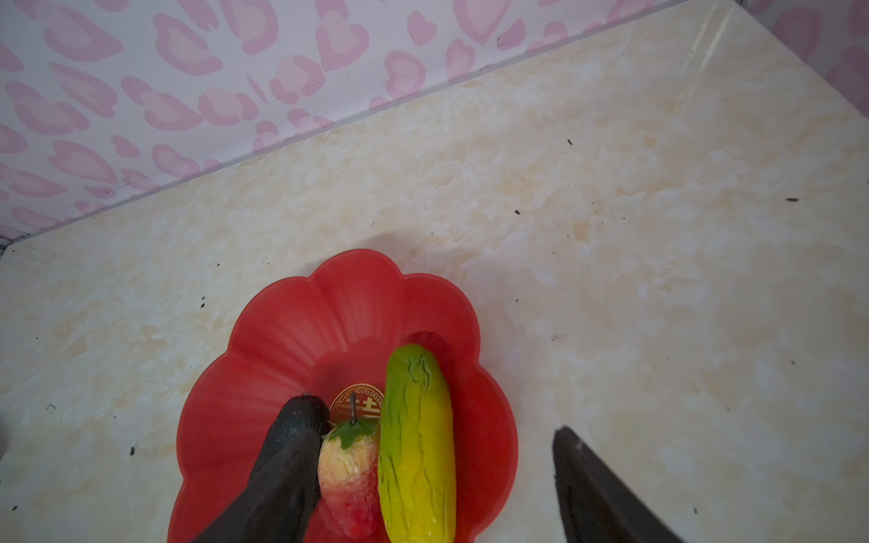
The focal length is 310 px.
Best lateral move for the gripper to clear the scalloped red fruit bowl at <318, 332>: right.
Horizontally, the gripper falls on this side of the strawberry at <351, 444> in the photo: right
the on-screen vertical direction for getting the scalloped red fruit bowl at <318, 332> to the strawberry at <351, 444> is down
